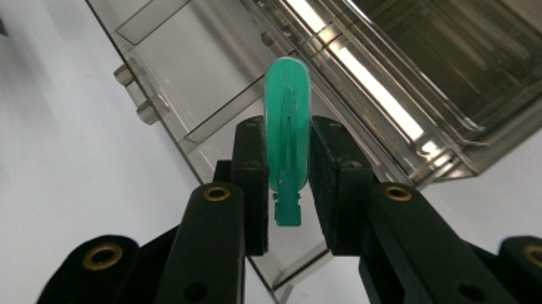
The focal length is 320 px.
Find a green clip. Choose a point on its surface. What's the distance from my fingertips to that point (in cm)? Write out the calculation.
Where the fingertips would meet: pixel (287, 145), depth ~ 11.2 cm
Green clip: pixel (287, 81), depth ~ 9.5 cm
Ahead = object depth - fingertip depth = 9.5 - 11.2 = -1.7 cm
Right of the fingertips ~ -0.1 cm
Down from the fingertips ~ -2.0 cm
Straight-line distance = sqrt(ahead**2 + right**2 + down**2) = sqrt((-1.7)**2 + (-0.1)**2 + (-2.0)**2) = 2.6 cm
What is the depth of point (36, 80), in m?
0.27
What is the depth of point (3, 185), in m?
0.25
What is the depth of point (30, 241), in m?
0.24
